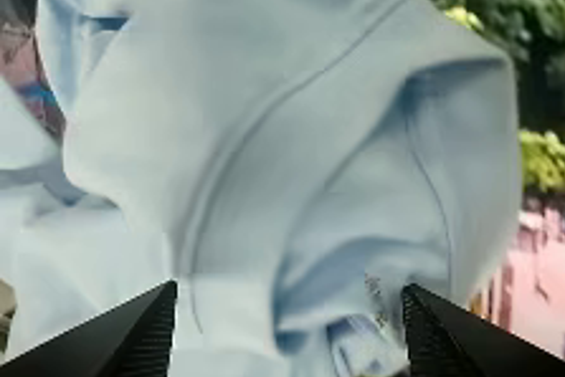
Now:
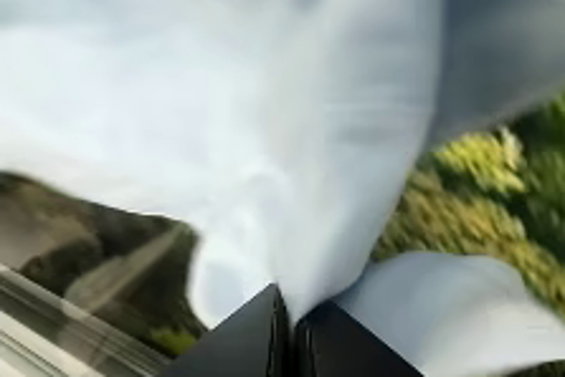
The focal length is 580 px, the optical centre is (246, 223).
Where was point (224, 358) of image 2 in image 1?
on the gripper
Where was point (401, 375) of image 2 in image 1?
on the gripper
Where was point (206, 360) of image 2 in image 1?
on the gripper
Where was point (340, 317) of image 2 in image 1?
on the gripper
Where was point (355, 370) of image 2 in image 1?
on the gripper
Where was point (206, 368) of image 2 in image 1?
on the gripper
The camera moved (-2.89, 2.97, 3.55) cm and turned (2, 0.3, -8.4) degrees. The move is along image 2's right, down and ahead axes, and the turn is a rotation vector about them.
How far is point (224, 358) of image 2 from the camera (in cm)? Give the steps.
Match in image 1: it moves with the camera, so can't triangulate
Estimated depth ≈ 12.1 cm
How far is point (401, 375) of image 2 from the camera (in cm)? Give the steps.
Match in image 1: it moves with the camera, so can't triangulate
Estimated depth ≈ 11.4 cm
